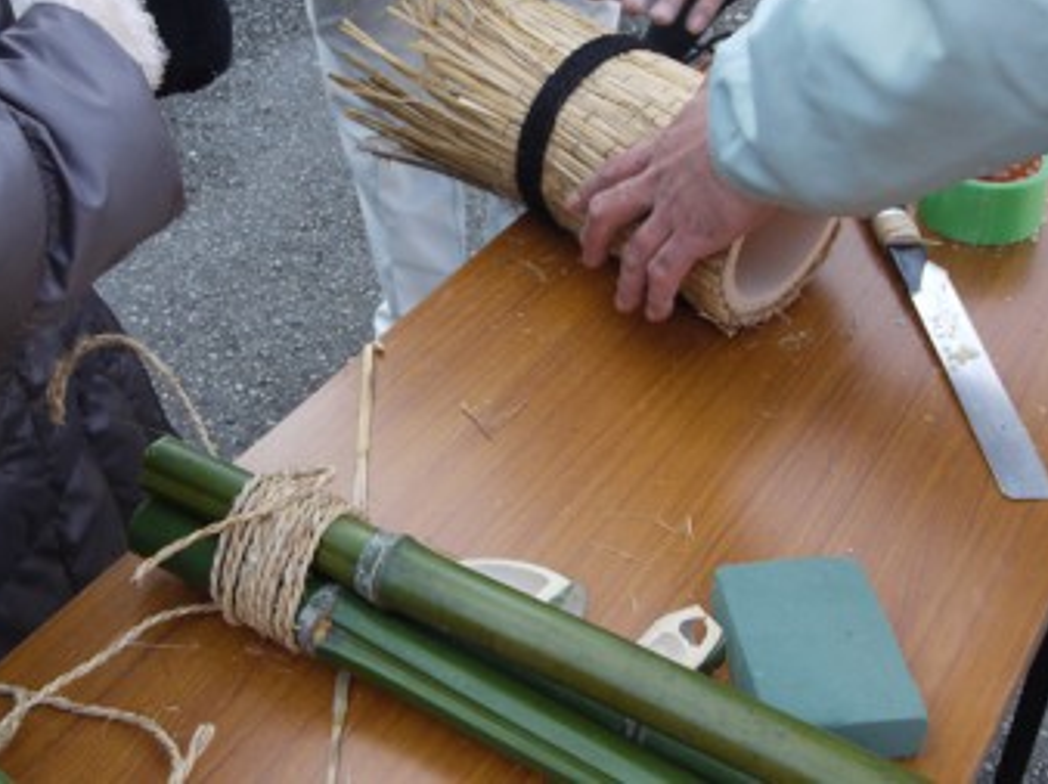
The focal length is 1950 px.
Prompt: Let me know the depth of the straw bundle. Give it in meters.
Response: around 1.32 m

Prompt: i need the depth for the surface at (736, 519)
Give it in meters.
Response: around 1.13 m

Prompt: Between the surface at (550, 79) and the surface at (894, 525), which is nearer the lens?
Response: the surface at (894, 525)

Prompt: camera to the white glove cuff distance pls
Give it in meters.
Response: around 1.21 m

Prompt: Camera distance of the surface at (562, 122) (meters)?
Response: around 1.33 m

